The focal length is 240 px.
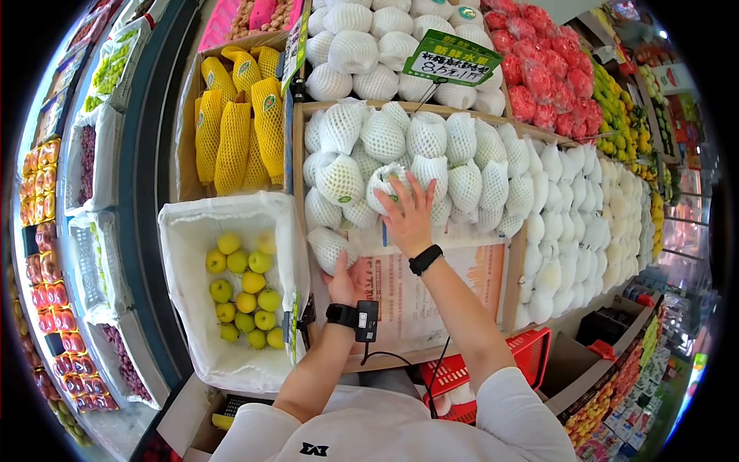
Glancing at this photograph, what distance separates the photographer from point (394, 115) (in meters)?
0.433

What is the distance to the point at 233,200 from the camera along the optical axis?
0.384 metres

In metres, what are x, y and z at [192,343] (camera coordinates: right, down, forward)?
(-0.412, 0.249, 0.401)

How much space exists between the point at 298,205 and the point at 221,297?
36.6cm

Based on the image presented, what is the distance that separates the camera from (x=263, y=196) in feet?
1.268

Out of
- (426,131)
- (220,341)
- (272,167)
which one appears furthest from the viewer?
(220,341)

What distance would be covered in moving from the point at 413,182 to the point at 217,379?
619 millimetres

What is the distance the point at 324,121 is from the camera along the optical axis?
366 mm

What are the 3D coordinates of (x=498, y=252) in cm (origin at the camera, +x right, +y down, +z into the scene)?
(36.7, 4.1, 59.2)

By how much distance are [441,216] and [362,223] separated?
16.8 centimetres

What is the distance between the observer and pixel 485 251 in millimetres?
576

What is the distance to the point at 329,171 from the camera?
0.374 meters

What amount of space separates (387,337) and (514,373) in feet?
1.217

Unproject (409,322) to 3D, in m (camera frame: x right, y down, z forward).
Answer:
(0.107, 0.219, 0.577)

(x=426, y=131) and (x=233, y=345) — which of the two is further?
(x=233, y=345)

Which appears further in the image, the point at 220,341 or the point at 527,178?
the point at 220,341

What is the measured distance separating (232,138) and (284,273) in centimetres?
29.7

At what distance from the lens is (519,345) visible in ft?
1.877

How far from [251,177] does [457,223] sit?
1.612 feet

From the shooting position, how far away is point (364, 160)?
43.7cm

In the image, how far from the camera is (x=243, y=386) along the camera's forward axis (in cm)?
43.3

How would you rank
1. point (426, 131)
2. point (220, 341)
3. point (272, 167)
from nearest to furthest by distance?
point (426, 131) < point (272, 167) < point (220, 341)
